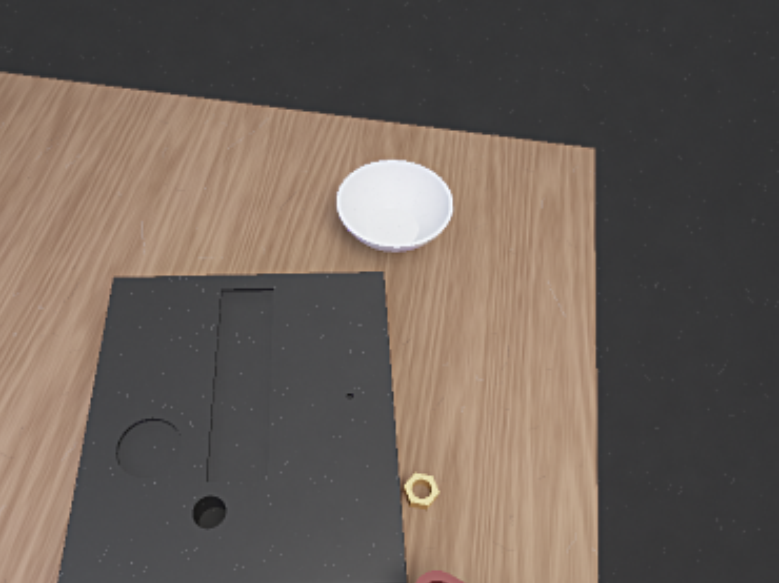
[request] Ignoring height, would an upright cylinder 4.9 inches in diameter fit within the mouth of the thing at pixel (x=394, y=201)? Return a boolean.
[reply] False
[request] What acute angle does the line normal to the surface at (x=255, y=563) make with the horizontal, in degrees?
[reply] Approximately 90 deg
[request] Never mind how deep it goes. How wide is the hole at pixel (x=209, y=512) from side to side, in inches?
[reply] Approximately 0.8 inches
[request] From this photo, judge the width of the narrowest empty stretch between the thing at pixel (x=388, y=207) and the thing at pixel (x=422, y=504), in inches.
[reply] Approximately 6.6 inches
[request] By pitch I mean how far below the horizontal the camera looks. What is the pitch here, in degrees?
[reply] Approximately 54 deg
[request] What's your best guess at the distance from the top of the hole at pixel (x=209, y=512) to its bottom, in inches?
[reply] Approximately 0.8 inches
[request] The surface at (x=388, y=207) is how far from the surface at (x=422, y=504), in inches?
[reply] Approximately 10.0 inches
